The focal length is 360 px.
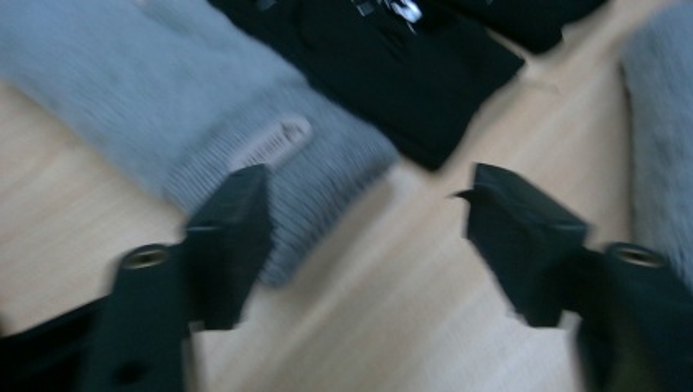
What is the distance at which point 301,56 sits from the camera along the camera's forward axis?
0.193 metres

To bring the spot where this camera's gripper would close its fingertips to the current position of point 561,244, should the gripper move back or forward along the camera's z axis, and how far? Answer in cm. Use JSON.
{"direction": "back", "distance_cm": 4.1}

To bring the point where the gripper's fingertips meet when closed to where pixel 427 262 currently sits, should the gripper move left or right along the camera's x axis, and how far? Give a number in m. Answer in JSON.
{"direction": "right", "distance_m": 0.025}

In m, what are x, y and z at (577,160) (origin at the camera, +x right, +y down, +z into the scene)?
(0.117, -0.018, 0.179)

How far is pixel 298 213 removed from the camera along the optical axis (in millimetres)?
128

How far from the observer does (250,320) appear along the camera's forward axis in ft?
0.466

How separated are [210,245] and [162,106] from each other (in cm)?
11.7

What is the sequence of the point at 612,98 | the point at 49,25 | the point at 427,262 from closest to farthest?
the point at 427,262 → the point at 49,25 → the point at 612,98

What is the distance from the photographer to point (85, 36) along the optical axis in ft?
0.576

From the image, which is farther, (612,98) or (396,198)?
(612,98)

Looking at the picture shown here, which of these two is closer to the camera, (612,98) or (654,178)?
(654,178)

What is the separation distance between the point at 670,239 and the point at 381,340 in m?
0.123

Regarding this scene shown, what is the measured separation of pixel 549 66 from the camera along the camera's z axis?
209 millimetres

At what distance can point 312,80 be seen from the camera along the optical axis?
186 millimetres

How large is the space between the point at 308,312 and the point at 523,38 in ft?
0.634

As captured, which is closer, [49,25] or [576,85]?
[49,25]

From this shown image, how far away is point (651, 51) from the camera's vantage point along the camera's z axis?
185mm

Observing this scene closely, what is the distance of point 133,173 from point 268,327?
0.091 meters

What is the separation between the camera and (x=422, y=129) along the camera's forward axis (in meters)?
0.172

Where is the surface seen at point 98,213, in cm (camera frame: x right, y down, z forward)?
(-11.3, 0.8, 16.1)

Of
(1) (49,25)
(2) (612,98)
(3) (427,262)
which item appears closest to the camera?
(3) (427,262)

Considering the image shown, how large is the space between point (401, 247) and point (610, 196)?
107 millimetres

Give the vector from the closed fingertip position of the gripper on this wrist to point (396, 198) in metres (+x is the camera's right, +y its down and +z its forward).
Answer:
(0.013, -0.001, 0.056)

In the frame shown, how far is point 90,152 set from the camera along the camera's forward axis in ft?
0.576

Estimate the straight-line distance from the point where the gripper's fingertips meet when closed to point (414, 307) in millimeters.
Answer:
58

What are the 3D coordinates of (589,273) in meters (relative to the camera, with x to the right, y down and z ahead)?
(0.048, 0.015, 0.070)

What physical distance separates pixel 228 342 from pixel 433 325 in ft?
0.268
